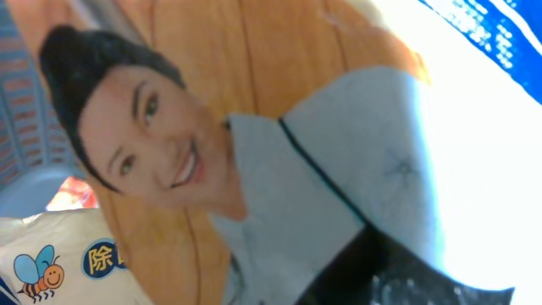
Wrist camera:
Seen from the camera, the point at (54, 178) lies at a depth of 38.8 cm.
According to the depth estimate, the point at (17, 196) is 35.6 cm from the camera.
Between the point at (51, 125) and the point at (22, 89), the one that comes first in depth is the point at (22, 89).
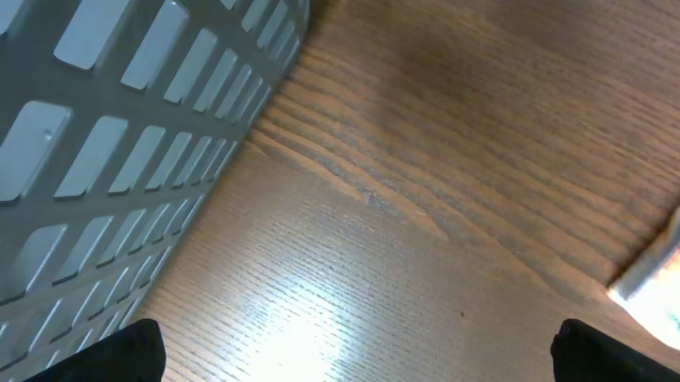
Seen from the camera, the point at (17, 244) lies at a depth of 10.9 cm.
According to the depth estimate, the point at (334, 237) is 27.4 cm from the camera.
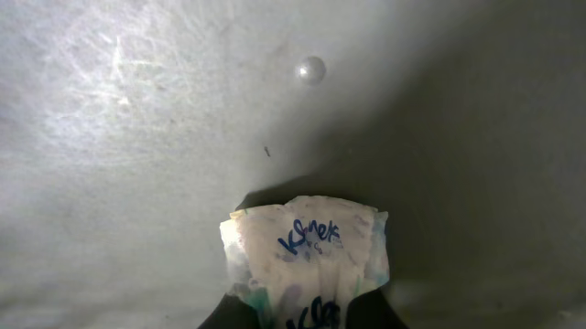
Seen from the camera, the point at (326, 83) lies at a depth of 7.4 cm.
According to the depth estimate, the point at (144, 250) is 9.9 cm from the camera.
